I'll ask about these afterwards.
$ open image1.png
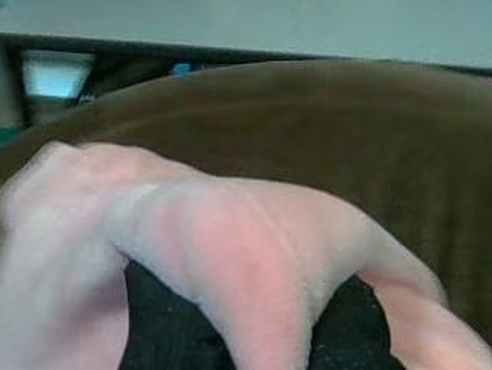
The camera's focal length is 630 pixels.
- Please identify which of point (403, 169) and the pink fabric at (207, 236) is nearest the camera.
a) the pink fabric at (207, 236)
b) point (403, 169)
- a)
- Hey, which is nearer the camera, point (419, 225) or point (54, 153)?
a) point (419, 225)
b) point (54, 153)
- b)
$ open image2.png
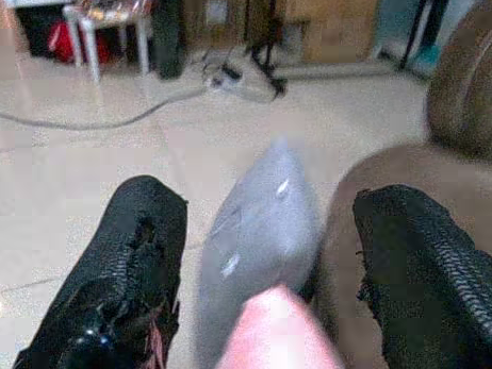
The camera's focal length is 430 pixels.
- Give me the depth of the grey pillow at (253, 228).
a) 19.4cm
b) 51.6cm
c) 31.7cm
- b)
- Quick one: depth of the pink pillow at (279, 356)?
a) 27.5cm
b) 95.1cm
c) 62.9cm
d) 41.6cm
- d)
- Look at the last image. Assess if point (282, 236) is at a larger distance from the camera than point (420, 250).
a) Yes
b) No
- a)
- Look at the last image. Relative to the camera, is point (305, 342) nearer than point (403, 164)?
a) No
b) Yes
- b)
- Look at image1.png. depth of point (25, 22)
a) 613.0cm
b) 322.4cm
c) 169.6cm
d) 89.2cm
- d)
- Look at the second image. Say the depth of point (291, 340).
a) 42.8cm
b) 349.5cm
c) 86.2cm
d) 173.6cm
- a)
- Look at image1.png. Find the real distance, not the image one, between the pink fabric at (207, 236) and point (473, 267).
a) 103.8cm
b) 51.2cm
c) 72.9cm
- b)
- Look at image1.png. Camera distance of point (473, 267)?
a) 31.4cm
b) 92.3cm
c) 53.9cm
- c)
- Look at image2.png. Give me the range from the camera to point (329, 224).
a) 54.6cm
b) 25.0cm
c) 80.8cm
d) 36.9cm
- a)
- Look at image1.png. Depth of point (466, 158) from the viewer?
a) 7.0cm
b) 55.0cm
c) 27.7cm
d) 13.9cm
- b)
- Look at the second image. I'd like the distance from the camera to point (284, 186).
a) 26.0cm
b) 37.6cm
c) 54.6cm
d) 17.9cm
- c)
